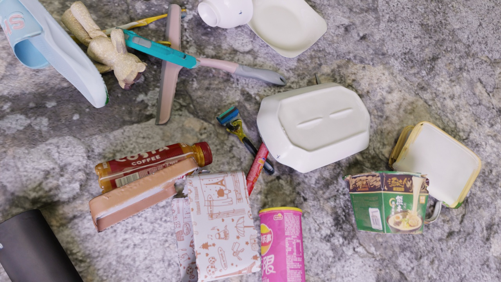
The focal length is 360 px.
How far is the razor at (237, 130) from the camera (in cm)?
64.6
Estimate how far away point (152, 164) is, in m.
0.54
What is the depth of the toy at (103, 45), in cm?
59.7
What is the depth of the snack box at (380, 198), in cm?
64.2
